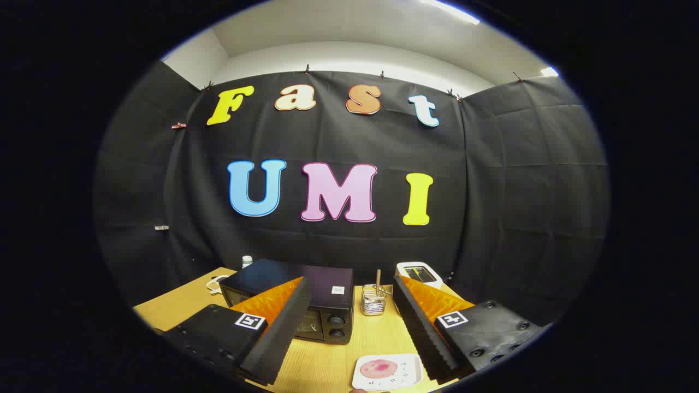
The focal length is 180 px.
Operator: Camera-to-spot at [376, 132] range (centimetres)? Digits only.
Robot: 88.0
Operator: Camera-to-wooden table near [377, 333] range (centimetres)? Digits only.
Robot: 37.6
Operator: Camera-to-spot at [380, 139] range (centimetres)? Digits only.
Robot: 88.3
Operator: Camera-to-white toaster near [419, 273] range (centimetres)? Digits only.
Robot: 51.9
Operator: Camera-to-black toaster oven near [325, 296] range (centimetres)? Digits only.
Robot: 33.6
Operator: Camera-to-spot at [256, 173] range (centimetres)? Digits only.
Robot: 78.6
